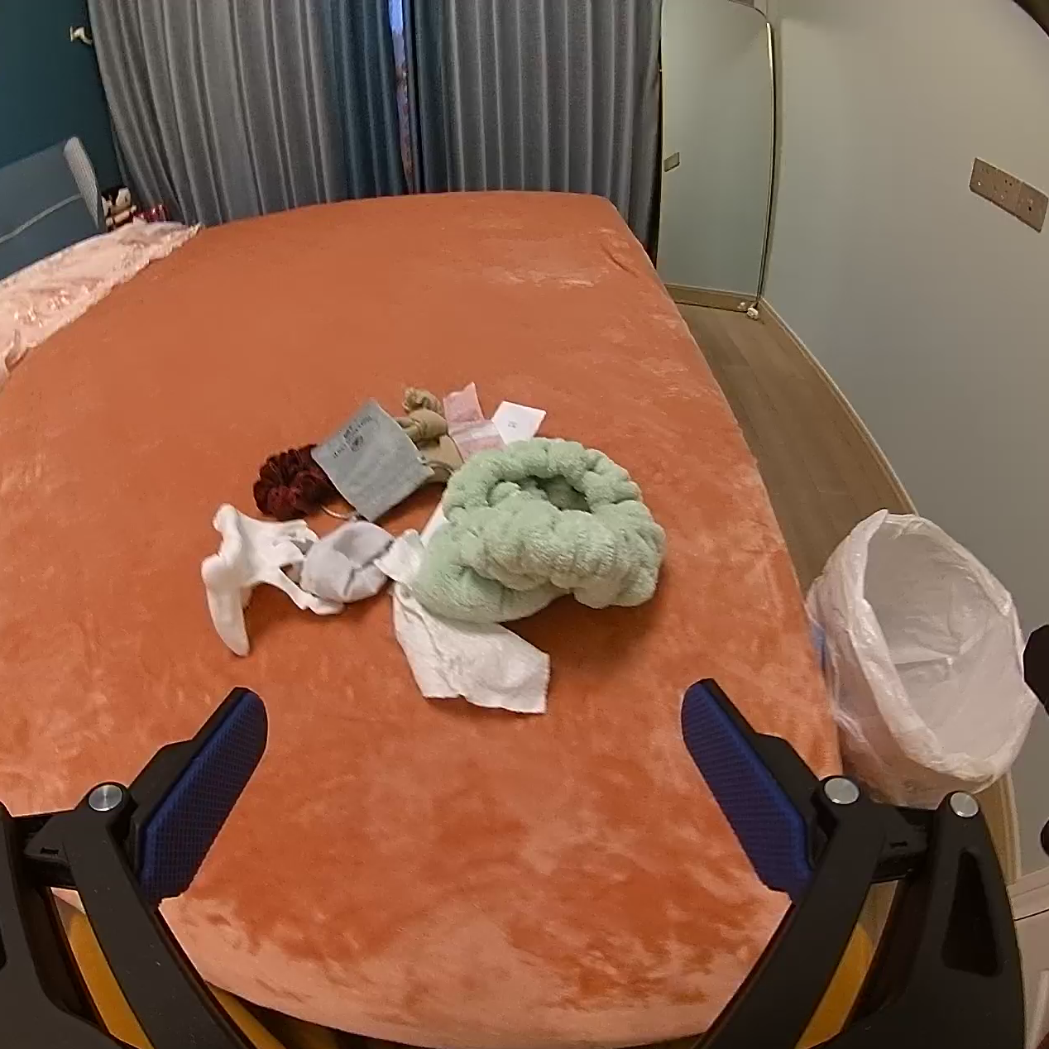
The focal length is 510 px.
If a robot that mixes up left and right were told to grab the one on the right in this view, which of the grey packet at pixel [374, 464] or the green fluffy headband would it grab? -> the grey packet
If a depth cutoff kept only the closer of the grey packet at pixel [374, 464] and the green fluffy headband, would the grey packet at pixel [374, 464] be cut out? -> yes
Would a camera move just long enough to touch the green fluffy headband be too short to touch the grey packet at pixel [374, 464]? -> yes
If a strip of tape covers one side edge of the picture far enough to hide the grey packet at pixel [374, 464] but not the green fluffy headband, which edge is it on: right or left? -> left
